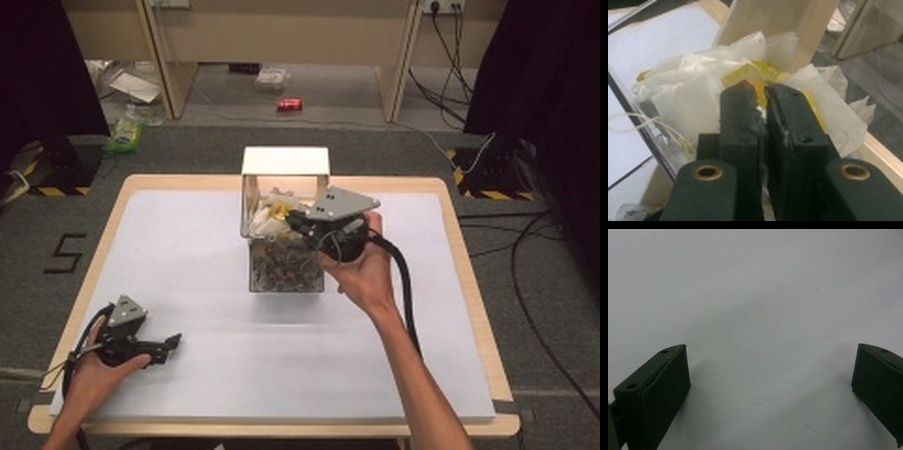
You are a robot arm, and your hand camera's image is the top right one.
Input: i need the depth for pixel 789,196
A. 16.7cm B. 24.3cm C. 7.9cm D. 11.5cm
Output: C. 7.9cm
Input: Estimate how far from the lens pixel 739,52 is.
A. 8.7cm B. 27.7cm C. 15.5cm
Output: C. 15.5cm
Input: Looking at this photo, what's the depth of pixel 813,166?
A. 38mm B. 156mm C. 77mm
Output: C. 77mm
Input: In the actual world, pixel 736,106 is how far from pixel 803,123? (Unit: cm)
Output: 1.9cm
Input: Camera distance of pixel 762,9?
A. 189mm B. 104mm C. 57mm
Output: A. 189mm
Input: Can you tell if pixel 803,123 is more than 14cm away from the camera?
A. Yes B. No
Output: B. No
